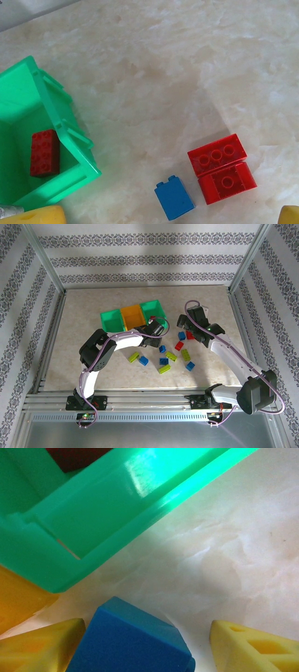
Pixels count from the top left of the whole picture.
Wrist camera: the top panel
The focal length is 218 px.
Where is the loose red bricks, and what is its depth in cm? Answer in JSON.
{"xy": [218, 158], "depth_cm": 26.2}
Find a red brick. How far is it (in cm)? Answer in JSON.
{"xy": [45, 153], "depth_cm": 30.0}
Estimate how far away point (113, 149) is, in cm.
31.1
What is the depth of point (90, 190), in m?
0.297
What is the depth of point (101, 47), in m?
0.375
